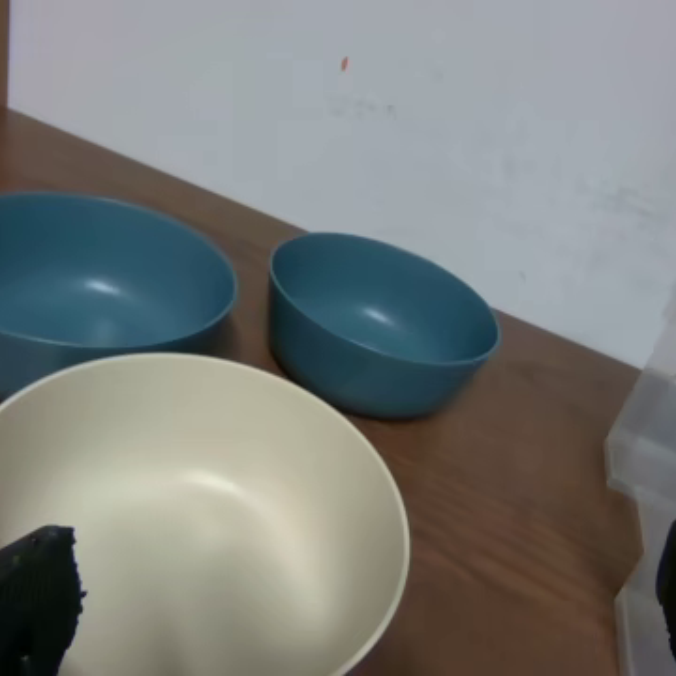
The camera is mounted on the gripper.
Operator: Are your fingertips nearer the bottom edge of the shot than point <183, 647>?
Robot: no
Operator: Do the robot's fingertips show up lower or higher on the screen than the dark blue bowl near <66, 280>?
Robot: lower
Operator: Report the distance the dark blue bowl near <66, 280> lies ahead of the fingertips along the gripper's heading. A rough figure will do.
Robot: 12 inches
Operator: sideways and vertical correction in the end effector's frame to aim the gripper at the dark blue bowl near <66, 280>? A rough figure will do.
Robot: left by 8 inches, then down by 3 inches
